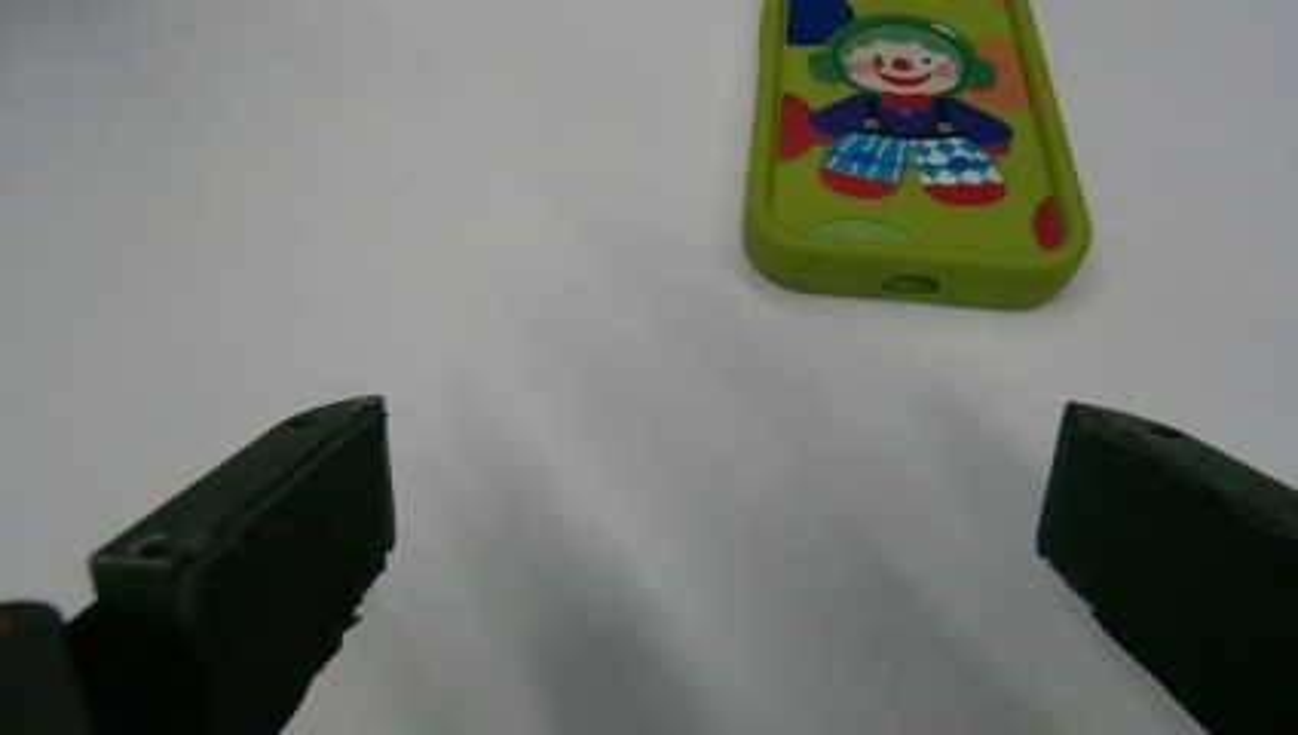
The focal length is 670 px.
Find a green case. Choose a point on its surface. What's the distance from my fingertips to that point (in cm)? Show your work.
Where the fingertips would meet: at (701, 406), depth ≈ 11.2 cm
Green case: at (916, 206), depth ≈ 15.2 cm
Forward = object depth − fingertip depth = 15.2 − 11.2 = 4.0 cm
Right of the fingertips ≈ 5.3 cm
Down from the fingertips ≈ -4.3 cm
Distance = √(forward² + right² + down²) = √(4.0² + 5.3² + (-4.3)²) = 7.9 cm
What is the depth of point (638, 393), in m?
0.14
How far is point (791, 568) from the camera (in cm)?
12.1
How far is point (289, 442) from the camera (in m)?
0.07
